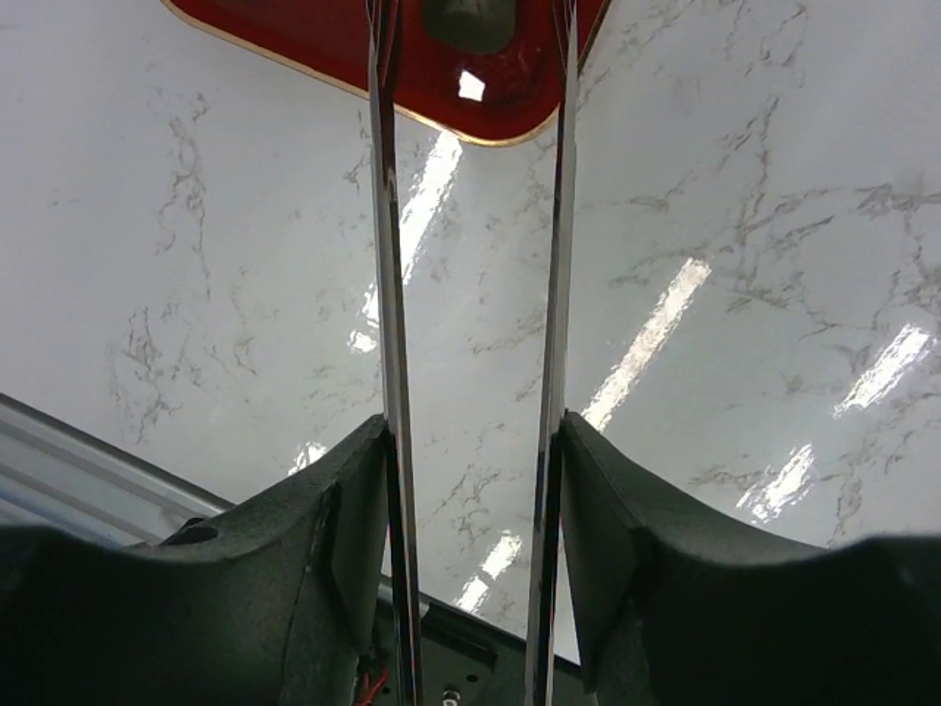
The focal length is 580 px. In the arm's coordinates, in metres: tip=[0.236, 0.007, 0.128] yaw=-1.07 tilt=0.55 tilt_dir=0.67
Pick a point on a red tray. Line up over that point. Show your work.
Red tray: at (318, 37)
Spot straight below the gripper: (501, 308)
Error right in the image: about -0.073 m
Error up in the image: about 0.111 m
Image right, in the arm's axes = (cos(yaw), sin(yaw)) = (cos(-1.07), sin(-1.07)) = (0.480, -0.877)
Image up, in the arm's axes = (-sin(yaw), cos(yaw)) = (0.877, 0.480)
Move = error right * image right + error up * image up = -0.073 * (0.480, -0.877) + 0.111 * (0.877, 0.480) = (0.062, 0.117) m
New position = tip + move = (0.236, 0.007) + (0.062, 0.117) = (0.298, 0.124) m
Length of the move = sqrt(0.062^2 + 0.117^2) = 0.132 m
Lined up before moving (within 0.02 m)? 0.132 >= 0.02, so no
